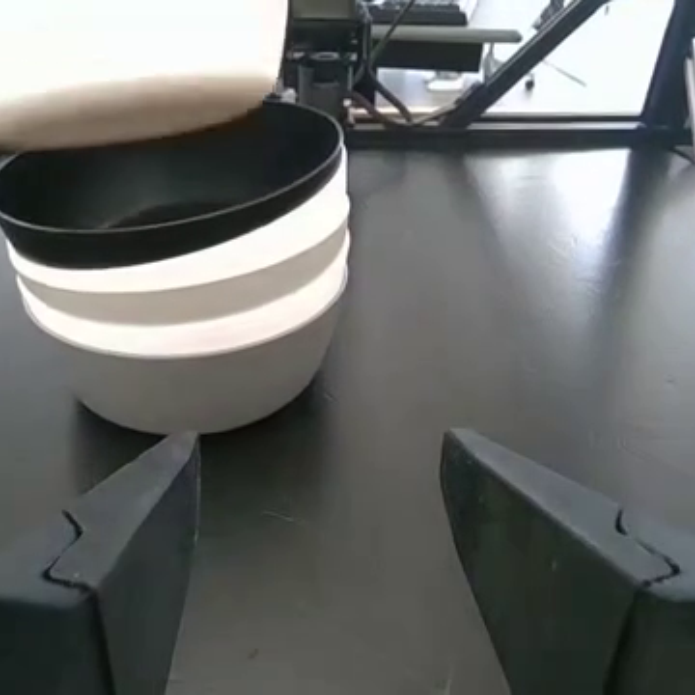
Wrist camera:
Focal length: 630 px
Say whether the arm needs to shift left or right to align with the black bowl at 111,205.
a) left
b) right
a) left
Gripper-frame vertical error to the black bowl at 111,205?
0.013m up
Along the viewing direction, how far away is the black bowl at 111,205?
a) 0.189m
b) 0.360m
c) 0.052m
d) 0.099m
b) 0.360m
